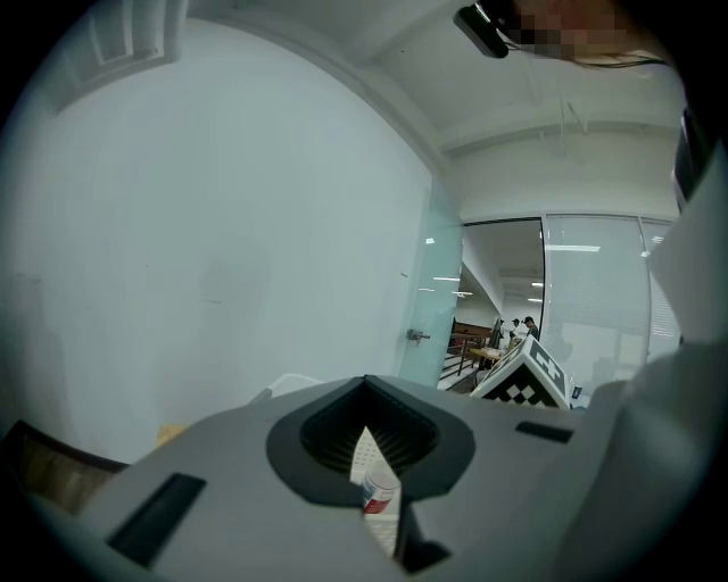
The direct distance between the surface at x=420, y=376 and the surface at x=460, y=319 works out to 395 centimetres.
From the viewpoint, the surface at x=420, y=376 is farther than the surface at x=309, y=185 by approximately 63 centimetres.
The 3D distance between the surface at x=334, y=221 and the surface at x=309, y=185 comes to 21 centimetres.
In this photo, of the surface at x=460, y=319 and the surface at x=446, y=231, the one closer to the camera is the surface at x=446, y=231.
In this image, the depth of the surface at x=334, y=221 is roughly 82 centimetres.
